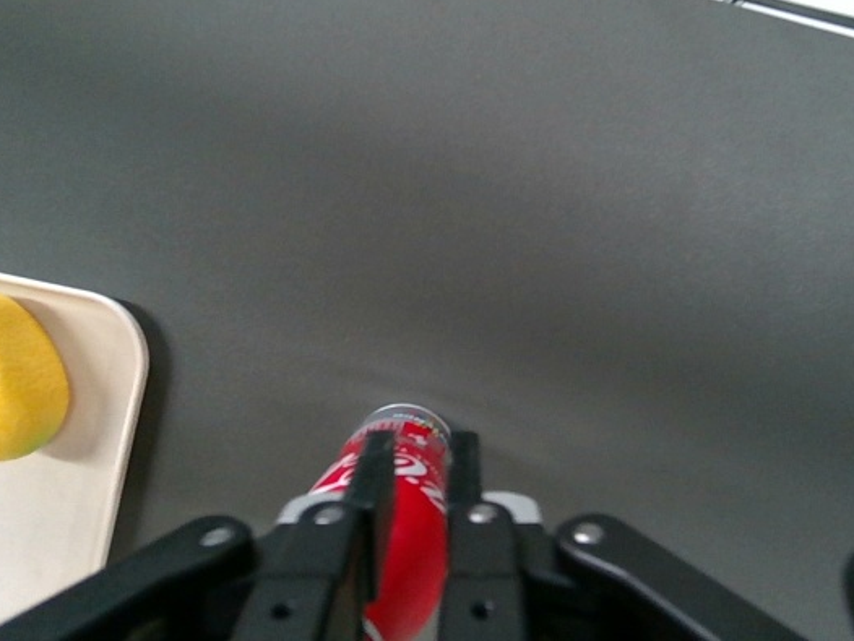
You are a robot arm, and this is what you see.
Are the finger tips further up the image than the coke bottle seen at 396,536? yes
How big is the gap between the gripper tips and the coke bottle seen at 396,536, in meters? 0.017 m
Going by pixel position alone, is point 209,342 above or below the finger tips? above
